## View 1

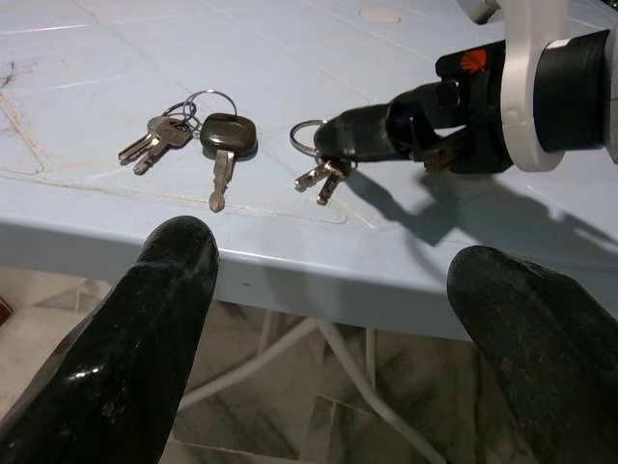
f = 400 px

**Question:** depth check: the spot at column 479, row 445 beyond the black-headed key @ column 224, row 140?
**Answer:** Yep

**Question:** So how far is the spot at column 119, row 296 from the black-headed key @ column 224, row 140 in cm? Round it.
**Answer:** Approx. 18 cm

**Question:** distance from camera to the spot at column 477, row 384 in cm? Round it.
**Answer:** Approx. 89 cm

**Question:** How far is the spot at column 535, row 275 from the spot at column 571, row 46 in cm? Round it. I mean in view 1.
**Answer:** Approx. 12 cm

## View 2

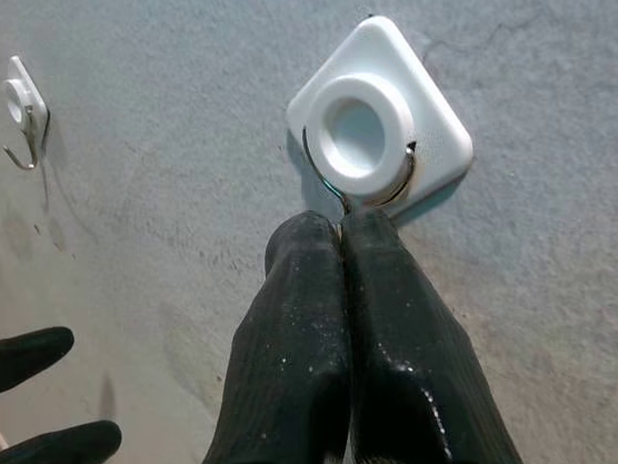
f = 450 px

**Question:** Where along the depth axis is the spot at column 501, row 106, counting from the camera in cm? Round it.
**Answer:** Approx. 9 cm

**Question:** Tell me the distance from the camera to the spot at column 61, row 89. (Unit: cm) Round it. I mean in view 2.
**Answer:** Approx. 23 cm

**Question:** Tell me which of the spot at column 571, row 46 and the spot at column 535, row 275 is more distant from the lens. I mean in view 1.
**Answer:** The spot at column 571, row 46

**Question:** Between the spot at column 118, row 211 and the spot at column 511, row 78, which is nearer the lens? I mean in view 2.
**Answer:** The spot at column 511, row 78

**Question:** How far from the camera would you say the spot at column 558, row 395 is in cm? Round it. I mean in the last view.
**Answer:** Approx. 10 cm

